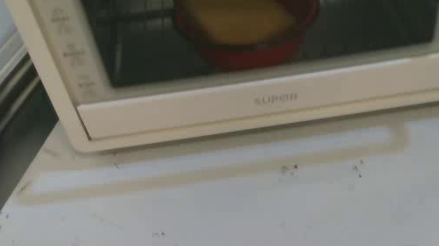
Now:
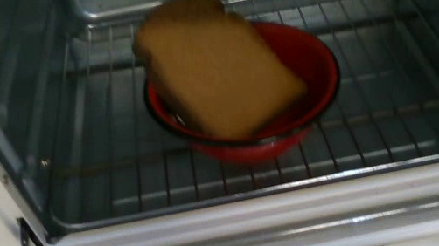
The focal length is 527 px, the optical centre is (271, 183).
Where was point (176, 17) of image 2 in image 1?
out of view
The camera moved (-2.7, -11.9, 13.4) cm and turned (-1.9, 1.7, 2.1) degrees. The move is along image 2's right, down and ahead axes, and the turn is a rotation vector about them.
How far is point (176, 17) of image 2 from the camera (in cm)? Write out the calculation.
Same point in image 1: out of view, so can't triangulate
Estimated depth ≈ 43.3 cm
